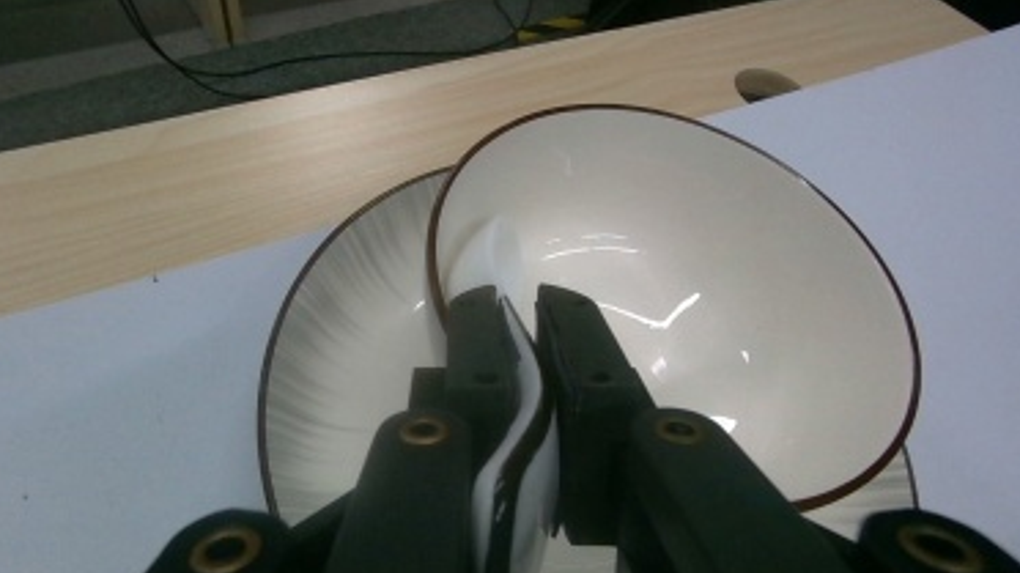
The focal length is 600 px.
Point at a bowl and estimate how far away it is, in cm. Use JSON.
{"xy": [607, 201], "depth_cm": 17.6}
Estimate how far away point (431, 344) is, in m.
0.193
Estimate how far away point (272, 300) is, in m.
0.199
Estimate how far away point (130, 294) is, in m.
0.192
